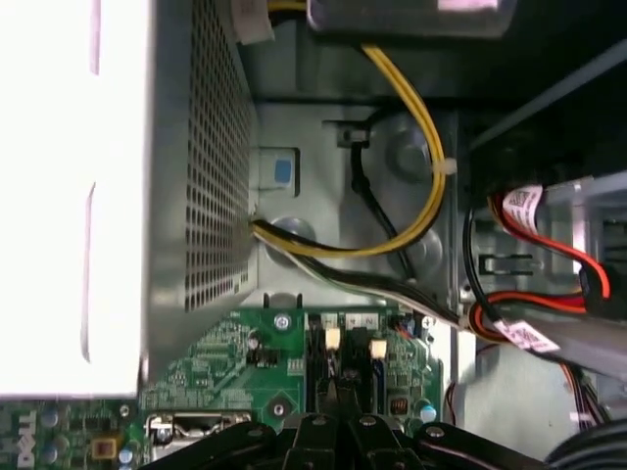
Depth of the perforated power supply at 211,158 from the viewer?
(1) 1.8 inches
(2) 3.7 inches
(2)
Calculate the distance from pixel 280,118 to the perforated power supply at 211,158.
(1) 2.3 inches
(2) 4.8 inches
(2)
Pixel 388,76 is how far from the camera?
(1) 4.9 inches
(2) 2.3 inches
(1)
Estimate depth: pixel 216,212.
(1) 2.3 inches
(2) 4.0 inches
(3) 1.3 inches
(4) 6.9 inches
(2)
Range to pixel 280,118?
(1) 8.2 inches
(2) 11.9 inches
(1)
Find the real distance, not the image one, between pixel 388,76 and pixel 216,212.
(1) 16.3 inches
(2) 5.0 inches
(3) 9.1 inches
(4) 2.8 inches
(4)
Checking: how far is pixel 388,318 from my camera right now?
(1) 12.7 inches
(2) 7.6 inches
(2)
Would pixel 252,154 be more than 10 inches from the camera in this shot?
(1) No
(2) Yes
(1)
